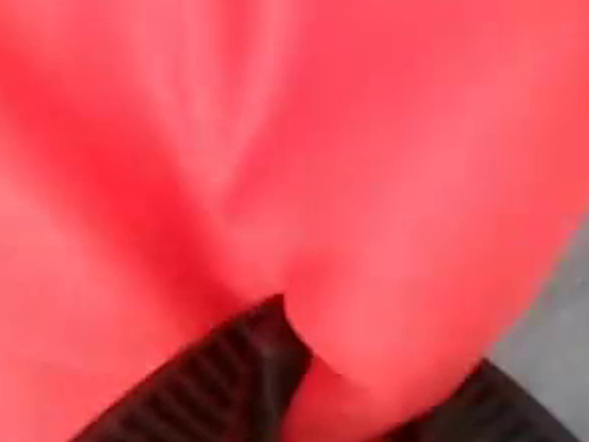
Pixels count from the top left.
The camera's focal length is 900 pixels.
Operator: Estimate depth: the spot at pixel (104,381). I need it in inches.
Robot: About 5.8 in.
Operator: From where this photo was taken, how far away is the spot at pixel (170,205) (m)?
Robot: About 0.142 m.
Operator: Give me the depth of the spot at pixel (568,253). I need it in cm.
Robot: About 16.4 cm.
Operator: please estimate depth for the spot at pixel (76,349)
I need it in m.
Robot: About 0.144 m.
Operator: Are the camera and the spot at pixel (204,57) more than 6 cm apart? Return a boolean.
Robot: True
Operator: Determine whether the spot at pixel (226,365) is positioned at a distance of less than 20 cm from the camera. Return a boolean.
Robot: True
